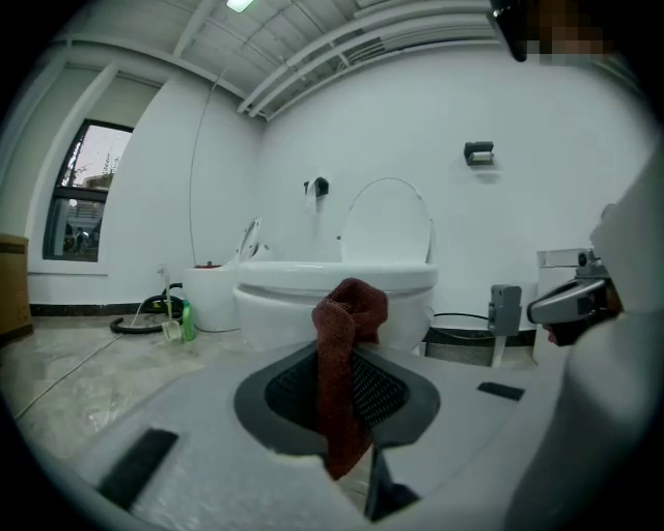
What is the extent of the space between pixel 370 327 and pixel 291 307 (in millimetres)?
75

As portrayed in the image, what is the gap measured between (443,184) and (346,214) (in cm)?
66.1

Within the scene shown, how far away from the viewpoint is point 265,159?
171.7 centimetres

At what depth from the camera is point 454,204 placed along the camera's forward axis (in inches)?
28.33

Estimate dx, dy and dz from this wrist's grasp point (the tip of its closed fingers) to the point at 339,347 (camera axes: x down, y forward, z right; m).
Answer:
(-0.001, -0.019, -0.003)

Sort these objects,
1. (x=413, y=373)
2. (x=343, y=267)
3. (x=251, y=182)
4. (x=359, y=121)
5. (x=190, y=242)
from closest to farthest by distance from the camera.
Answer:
(x=413, y=373) → (x=343, y=267) → (x=359, y=121) → (x=190, y=242) → (x=251, y=182)

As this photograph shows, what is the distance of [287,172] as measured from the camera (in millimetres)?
1451

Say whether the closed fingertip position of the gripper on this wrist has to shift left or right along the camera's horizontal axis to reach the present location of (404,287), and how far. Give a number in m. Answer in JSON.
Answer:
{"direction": "right", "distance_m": 0.065}

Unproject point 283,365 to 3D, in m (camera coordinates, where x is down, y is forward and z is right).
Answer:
(0.053, 0.072, -0.025)

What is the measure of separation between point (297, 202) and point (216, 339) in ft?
4.05

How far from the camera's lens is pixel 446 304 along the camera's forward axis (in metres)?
0.74

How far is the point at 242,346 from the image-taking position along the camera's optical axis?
73.3 cm

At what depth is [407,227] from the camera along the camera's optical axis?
54.2 cm

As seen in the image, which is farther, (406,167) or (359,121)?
(359,121)

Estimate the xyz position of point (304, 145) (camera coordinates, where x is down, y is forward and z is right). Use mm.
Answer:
(-1195, 1343, -273)

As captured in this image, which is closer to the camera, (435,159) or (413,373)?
(413,373)

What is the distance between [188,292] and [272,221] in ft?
3.39

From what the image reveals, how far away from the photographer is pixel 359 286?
0.11 meters

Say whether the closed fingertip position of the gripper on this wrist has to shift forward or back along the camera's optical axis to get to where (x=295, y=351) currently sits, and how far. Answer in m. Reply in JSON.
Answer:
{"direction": "back", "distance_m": 0.022}

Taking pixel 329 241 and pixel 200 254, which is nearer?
pixel 329 241

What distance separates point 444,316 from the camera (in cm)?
74.5

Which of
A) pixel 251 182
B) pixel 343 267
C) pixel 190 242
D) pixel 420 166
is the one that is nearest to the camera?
pixel 343 267

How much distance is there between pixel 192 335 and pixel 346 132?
72.81 inches

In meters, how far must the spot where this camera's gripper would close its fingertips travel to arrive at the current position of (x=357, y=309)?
0.02

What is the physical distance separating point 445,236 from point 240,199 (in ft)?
6.78

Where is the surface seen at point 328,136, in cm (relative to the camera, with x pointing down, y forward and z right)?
(-116.6, 119.2, -3.1)

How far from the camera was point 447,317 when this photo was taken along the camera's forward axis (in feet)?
2.41
